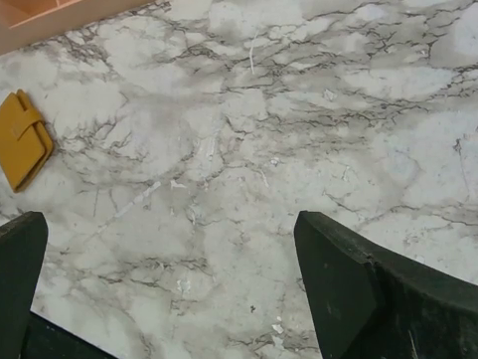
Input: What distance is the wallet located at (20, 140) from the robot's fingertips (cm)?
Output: approx. 40.7cm
